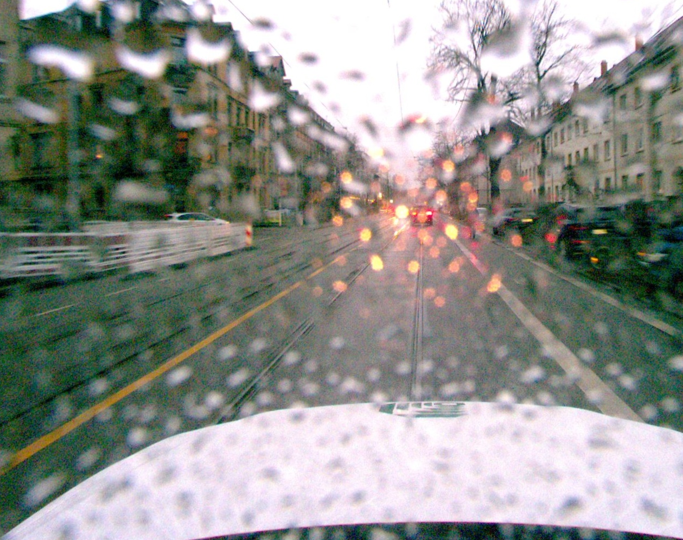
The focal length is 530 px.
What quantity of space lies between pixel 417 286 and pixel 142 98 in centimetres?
2140

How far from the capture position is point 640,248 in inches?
462

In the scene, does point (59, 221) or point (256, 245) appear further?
point (256, 245)

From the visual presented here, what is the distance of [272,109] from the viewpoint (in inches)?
2379

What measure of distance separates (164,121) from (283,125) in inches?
1438

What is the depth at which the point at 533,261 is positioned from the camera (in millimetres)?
14540

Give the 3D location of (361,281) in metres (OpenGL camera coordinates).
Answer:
(0.49, -0.21, -11.29)

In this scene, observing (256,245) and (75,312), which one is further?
(256,245)

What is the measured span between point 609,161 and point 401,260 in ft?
103

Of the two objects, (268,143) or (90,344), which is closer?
(90,344)

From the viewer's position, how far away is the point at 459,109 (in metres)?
52.3

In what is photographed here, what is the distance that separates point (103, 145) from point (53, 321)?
421 centimetres

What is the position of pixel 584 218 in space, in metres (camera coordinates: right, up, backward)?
(6.79, 1.37, -13.78)

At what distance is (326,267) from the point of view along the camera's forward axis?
45.8ft

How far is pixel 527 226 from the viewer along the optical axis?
71.1ft

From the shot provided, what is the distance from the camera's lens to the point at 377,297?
30.3 ft

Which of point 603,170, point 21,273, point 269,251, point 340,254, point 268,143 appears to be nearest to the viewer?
point 21,273

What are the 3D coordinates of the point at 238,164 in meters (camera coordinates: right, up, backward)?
(-9.05, 9.68, -49.10)

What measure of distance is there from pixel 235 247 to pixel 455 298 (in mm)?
13719

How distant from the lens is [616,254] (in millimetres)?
11847

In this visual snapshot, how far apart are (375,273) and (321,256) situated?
17.1 ft

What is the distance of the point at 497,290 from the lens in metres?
9.61

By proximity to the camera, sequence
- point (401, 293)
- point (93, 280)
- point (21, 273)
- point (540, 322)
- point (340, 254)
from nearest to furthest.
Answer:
point (540, 322)
point (401, 293)
point (21, 273)
point (93, 280)
point (340, 254)
